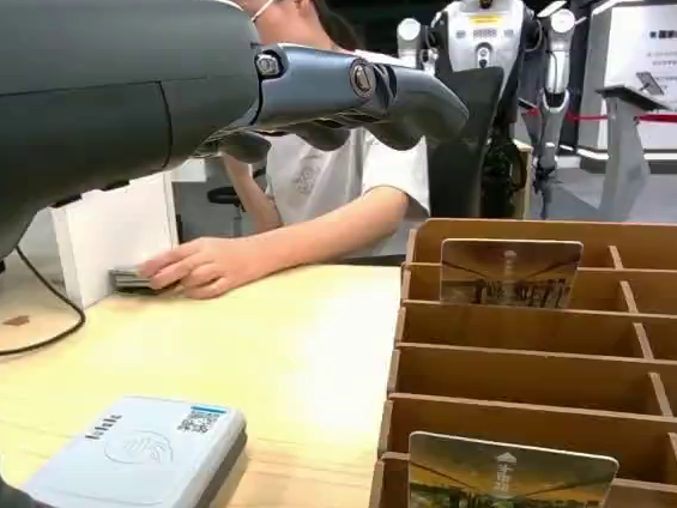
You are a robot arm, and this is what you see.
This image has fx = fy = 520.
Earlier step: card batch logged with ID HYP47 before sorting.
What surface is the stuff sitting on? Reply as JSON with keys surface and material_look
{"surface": "tabletop", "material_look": "light wood"}
Is the spot at (557, 55) nearer the camera than the white card reader at (139, 457), or is it the reverse? Return JSON.
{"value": "white card reader at (139, 457)"}
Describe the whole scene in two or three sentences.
A dark robotic hand extends across the upper left, above a pale wood table with a flat white device bearing a QR code and a brown divided rack with cards in it. A person in a white T-shirt sits across the table with one hand resting near a small object on the left. Behind them is a white and black humanoid-style robot, with a red barrier rope in the background.
What is the distance between the spot at (544, 330) and the spot at (151, 316), measured point to point in centimeters? Return JSON.
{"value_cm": 36.1}
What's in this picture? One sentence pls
A dark robot hand reaches over a light wooden table with a white card-reader-like device and a brown slotted rack holding cards, while a person in a white T-shirt sits behind it.
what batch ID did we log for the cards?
HYP47
